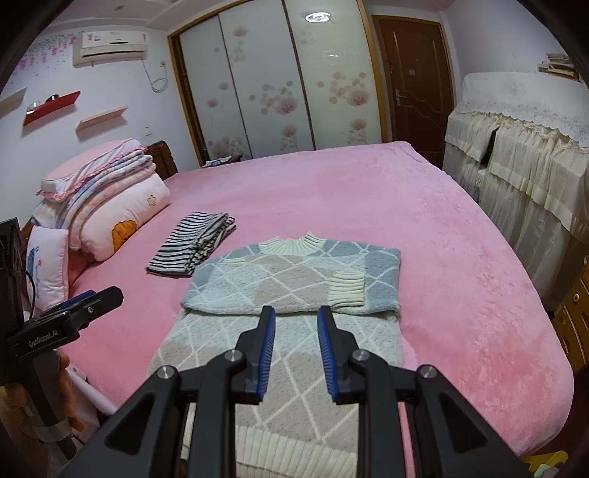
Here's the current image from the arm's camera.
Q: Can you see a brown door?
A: yes
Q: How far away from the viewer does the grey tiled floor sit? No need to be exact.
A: no grey tiled floor visible
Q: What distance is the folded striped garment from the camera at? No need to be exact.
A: around 60 centimeters
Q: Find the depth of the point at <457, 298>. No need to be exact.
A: around 34 centimeters
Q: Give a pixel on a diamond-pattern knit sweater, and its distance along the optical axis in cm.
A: <290, 294>, 42 centimeters
